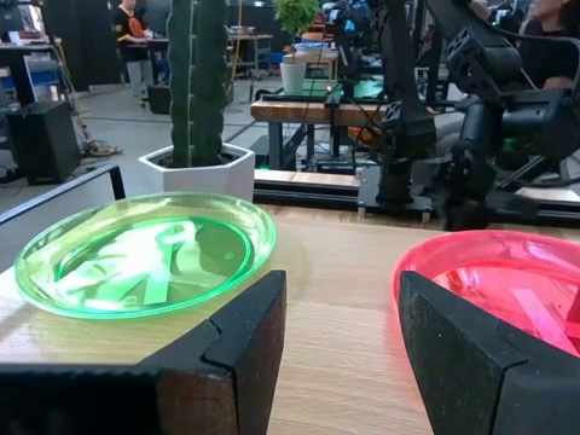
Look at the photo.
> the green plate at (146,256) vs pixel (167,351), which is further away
The green plate at (146,256)
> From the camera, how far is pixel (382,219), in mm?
Approximately 662 mm
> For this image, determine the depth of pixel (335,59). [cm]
Approximately 202.4 cm
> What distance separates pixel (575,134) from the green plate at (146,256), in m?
Approximately 0.484 m
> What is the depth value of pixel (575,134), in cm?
Approximately 44.2 cm
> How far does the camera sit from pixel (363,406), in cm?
Approximately 16.5 cm
